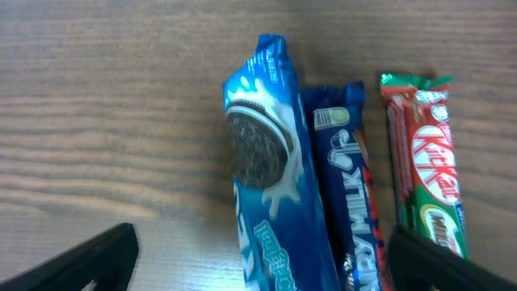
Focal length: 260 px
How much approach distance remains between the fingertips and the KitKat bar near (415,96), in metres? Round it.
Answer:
approx. 0.07m
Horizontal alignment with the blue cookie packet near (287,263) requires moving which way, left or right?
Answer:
right
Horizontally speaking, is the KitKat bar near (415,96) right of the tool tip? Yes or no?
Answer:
yes
